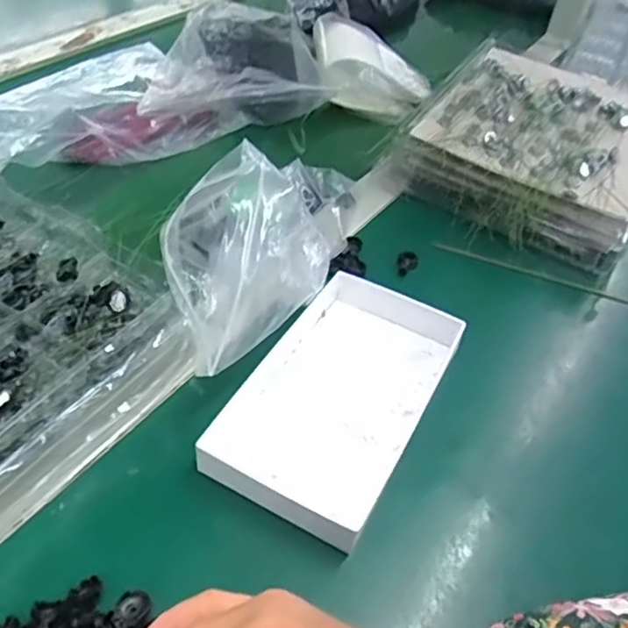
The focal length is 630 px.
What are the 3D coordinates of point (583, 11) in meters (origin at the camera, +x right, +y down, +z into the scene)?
(0.367, -0.412, 0.851)

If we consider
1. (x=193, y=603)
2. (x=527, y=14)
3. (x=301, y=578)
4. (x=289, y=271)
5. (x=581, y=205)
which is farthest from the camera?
(x=527, y=14)

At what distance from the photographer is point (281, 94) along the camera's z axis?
57.4 cm

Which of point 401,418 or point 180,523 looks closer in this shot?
point 180,523

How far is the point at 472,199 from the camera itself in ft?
1.74

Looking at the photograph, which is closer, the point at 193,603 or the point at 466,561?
the point at 193,603

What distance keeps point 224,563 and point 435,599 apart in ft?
0.36

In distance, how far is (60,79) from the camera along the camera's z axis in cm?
68.1

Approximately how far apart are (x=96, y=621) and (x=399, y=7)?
2.892ft

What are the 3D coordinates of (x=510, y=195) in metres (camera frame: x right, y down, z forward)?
(0.160, -0.097, 0.512)

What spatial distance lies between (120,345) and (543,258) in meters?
0.34

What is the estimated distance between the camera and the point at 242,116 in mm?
656

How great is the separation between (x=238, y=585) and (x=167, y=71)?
0.52 meters

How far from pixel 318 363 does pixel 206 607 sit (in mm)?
197

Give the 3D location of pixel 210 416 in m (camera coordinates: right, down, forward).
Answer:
(-0.063, 0.062, 0.379)

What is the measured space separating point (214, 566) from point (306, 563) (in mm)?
48

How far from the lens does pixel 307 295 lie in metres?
0.38

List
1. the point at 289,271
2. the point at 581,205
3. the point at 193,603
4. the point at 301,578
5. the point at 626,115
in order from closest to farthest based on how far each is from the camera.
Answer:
1. the point at 193,603
2. the point at 301,578
3. the point at 289,271
4. the point at 581,205
5. the point at 626,115

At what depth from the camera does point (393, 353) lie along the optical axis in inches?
17.14

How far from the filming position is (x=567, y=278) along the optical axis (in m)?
0.51

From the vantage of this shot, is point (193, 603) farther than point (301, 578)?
No

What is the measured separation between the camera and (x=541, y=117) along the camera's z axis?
56.0 cm

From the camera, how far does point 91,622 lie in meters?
0.28
